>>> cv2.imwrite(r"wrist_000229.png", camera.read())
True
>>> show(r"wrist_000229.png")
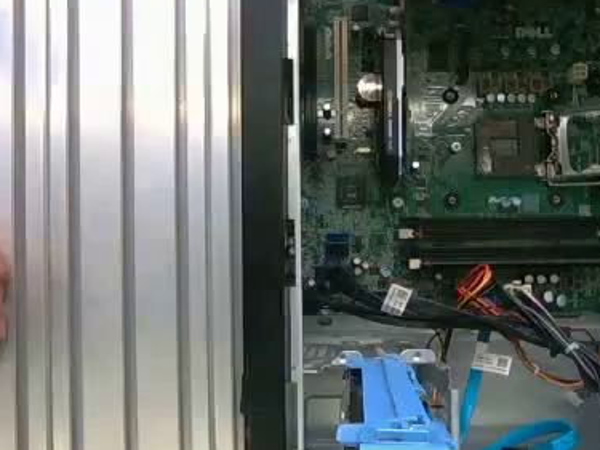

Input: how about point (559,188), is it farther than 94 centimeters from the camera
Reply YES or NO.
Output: NO
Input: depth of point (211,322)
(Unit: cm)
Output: 47.5 centimeters
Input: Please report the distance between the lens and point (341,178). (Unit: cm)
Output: 45.4 centimeters
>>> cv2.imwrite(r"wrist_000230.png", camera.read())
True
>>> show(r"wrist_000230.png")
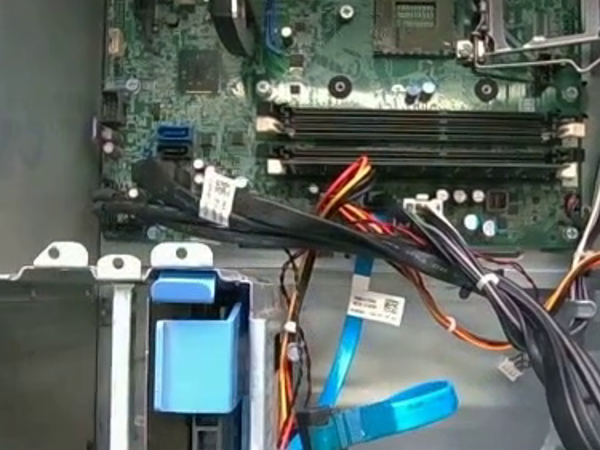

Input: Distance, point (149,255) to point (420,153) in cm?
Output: 14.7 centimeters
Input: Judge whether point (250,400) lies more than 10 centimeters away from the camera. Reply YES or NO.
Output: YES
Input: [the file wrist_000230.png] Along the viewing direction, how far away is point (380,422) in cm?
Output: 21.3 centimeters
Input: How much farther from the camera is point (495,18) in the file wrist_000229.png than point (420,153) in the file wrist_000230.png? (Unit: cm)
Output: 14.5 centimeters
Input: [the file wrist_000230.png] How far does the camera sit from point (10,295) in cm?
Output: 24.8 centimeters
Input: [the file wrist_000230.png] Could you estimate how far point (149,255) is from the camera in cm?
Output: 33.3 centimeters
